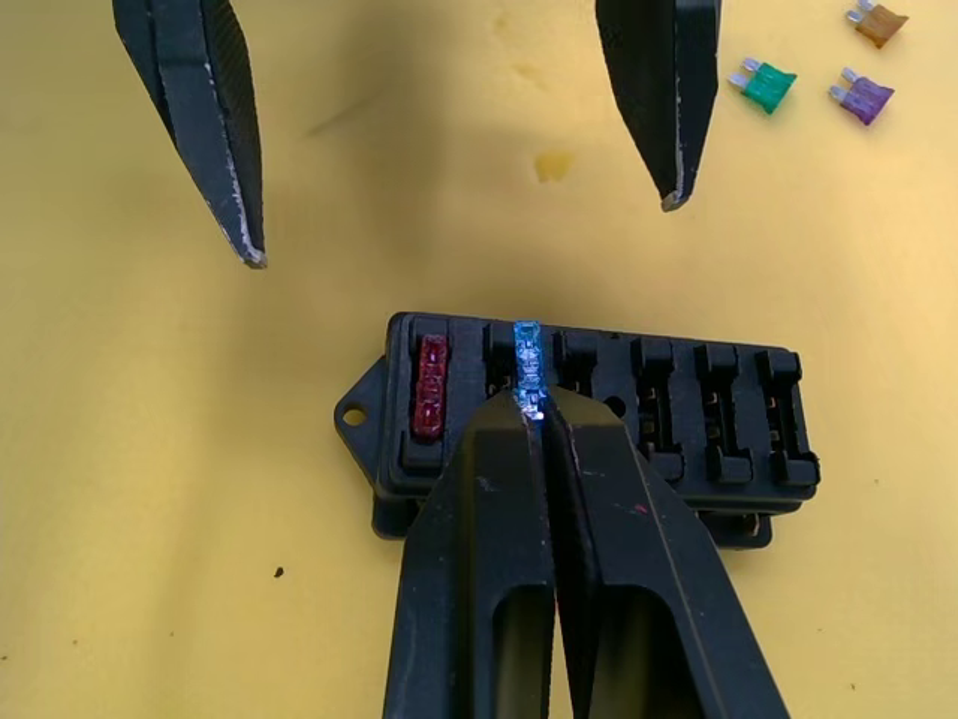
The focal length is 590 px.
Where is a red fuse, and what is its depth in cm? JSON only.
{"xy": [434, 351], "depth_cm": 11.5}
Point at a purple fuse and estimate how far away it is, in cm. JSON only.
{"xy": [862, 98], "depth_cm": 19.1}
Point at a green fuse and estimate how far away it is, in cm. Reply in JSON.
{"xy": [767, 86], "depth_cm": 18.8}
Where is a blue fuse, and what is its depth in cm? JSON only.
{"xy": [530, 388], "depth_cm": 10.2}
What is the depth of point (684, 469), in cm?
11.7
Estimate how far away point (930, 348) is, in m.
0.17
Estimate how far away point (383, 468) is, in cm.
11.3
